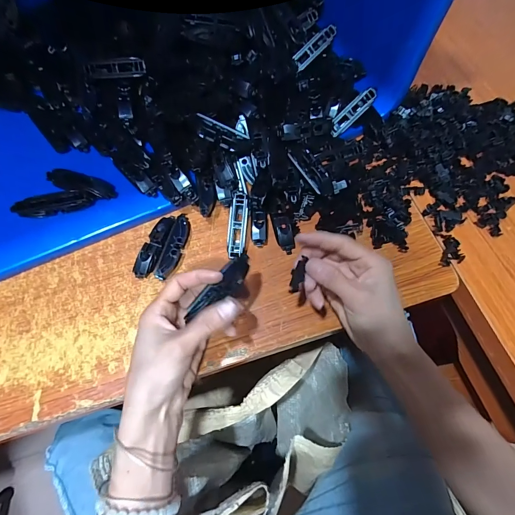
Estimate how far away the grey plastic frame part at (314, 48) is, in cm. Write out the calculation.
Endpoints: (296, 64), (335, 26)
True size ≈ 7.2 cm
Apparent size = √((335 - 296)² + (64 - 26)²) = 54 px
Focal length ≈ 310 px
Distance from the camera = focal length · true size / apparent size = 310 · 7.2 / 54 = 41.3 cm
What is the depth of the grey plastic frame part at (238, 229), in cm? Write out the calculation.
Endpoints: (240, 192), (235, 257)
True size ≈ 7.4 cm
Apparent size = √((240 - 235)² + (257 - 192)²) = 65 px
Distance from the camera = focal length · true size / apparent size = 310 · 7.4 / 65 = 35.3 cm
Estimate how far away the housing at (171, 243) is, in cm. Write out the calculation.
Endpoints: (186, 216), (159, 280)
True size ≈ 7.9 cm
Apparent size = √((186 - 159)² + (280 - 216)²) = 69 px
Distance from the camera = focal length · true size / apparent size = 310 · 7.9 / 69 = 35.5 cm
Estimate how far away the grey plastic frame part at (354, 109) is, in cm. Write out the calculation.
Endpoints: (375, 89), (331, 133)
True size ≈ 7.8 cm
Apparent size = √((375 - 331)² + (133 - 89)²) = 62 px
Distance from the camera = focal length · true size / apparent size = 310 · 7.8 / 62 = 39.0 cm
